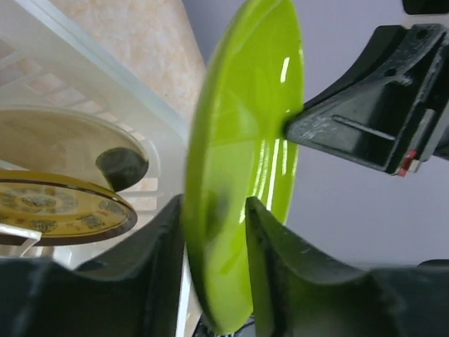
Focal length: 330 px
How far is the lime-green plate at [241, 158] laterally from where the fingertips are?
0.014 m to the right

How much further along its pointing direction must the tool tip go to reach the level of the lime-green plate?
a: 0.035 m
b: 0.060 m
a

